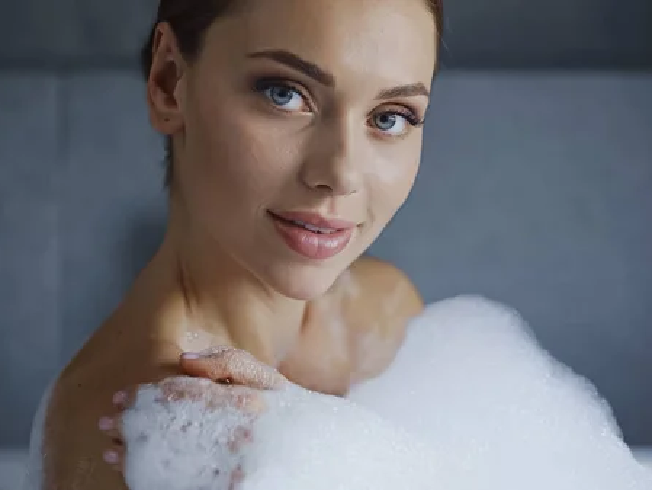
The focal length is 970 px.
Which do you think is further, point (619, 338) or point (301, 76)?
point (619, 338)

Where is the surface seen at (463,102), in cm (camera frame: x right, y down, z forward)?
(19, -20, 133)

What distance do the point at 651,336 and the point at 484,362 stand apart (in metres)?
0.47

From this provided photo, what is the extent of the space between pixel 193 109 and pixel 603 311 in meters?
0.87

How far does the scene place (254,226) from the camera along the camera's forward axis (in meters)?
0.67

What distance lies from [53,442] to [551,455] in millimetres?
471

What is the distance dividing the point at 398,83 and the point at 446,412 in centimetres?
40

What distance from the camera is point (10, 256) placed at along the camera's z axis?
134 cm

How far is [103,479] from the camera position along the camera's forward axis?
63 cm

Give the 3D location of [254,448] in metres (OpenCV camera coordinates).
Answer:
(-0.05, 0.13, 0.63)

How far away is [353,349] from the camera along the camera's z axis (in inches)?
37.1

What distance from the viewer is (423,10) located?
2.22ft

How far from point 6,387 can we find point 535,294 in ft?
2.48

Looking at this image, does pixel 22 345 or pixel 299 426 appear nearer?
pixel 299 426

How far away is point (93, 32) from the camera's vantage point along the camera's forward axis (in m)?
1.30

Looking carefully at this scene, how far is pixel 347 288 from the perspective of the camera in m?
0.96

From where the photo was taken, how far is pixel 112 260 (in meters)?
1.34

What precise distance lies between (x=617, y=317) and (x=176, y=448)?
35.8 inches

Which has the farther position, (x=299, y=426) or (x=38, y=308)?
(x=38, y=308)

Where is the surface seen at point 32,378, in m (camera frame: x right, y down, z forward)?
(-0.41, 0.19, 1.36)

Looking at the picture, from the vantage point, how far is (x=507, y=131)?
1342 mm
